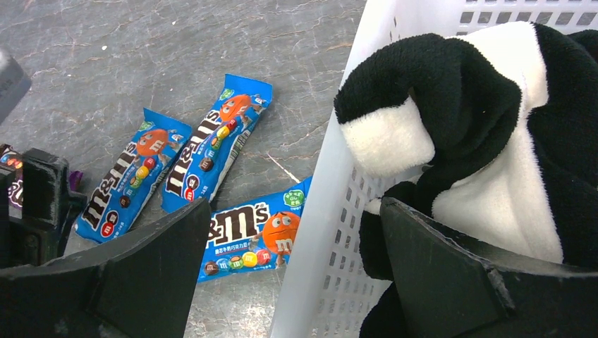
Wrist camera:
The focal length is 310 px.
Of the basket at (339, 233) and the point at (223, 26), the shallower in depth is the basket at (339, 233).
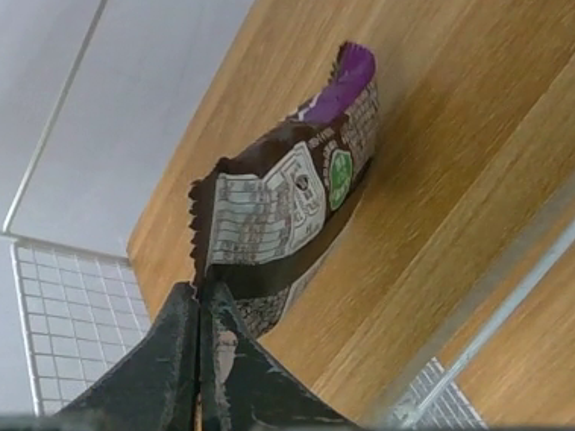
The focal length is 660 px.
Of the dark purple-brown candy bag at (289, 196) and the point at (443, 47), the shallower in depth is the dark purple-brown candy bag at (289, 196).
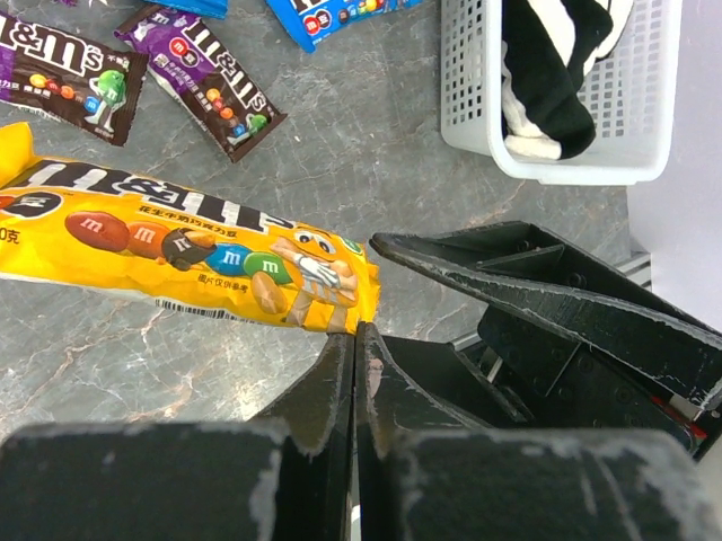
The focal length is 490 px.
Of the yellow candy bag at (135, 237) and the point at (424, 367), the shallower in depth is the yellow candy bag at (135, 237).
